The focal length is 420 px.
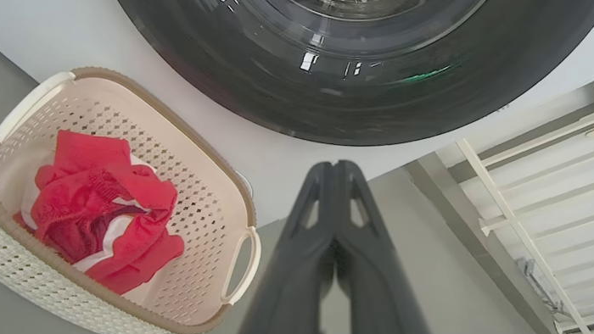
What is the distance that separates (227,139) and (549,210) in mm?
1635

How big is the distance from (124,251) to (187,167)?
0.143 metres

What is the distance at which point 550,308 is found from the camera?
2.036 m

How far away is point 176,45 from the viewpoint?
44.1 centimetres

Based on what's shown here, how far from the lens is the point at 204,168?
0.564 meters

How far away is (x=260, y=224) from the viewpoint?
0.632m

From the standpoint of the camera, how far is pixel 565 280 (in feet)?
6.220

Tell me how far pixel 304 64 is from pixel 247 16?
0.265 feet

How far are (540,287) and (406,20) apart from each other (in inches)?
79.68

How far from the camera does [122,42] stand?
0.480 m

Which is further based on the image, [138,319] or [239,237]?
[239,237]

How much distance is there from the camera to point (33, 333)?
1.474 ft

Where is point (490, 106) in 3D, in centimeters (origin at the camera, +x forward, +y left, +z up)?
(42.4, -21.0, 6.5)

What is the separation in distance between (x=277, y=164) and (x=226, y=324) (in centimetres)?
27.8

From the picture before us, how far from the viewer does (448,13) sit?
0.411 m

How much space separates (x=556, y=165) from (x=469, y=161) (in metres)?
0.336

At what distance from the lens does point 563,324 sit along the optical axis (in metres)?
2.067

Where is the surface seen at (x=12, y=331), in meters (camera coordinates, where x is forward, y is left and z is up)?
(0.435, 0.281, -0.162)

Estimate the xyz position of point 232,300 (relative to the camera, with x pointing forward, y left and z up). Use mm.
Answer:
(495, 73, -153)

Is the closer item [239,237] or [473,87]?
[473,87]
